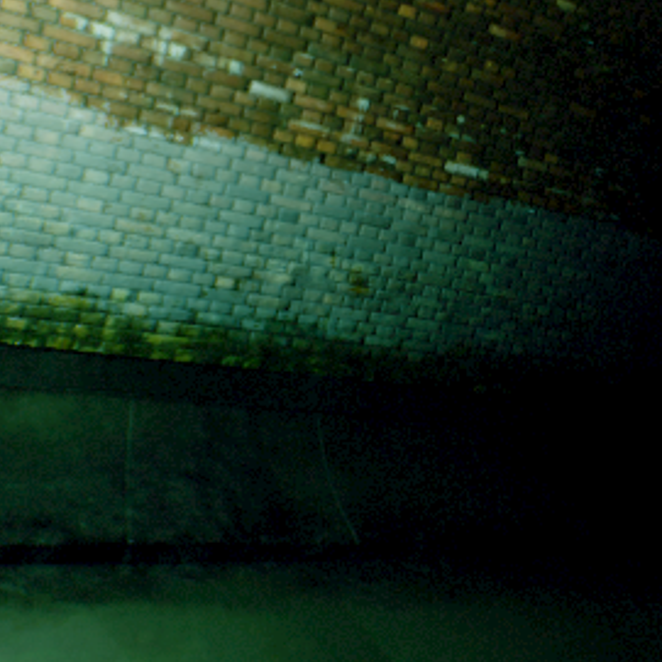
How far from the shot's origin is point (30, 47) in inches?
203

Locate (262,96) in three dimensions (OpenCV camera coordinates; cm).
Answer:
(-44, -166, 556)

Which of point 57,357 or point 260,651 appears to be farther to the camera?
point 57,357

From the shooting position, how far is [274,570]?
475 cm

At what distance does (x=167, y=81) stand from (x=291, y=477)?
9.02 feet

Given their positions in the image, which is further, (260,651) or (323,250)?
(323,250)

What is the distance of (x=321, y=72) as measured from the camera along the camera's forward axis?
5582 mm

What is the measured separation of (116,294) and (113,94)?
132 cm

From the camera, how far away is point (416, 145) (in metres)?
5.93

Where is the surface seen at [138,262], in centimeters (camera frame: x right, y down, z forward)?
(-122, -50, 568)

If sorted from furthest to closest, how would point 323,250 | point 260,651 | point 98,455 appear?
1. point 323,250
2. point 98,455
3. point 260,651

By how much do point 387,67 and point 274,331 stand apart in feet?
6.96

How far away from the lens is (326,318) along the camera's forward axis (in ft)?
20.1

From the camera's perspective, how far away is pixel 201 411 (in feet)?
19.0

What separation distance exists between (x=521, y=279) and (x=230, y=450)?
2.68 m

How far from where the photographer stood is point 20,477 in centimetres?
500

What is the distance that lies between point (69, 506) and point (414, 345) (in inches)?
106

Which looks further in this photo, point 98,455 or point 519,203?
point 519,203

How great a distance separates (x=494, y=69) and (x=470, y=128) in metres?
0.50

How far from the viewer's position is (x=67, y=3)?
5.12 meters

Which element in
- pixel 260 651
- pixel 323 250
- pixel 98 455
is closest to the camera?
pixel 260 651

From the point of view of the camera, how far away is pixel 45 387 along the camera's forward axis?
564 cm

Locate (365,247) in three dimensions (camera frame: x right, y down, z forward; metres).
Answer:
(0.30, -0.66, 6.06)
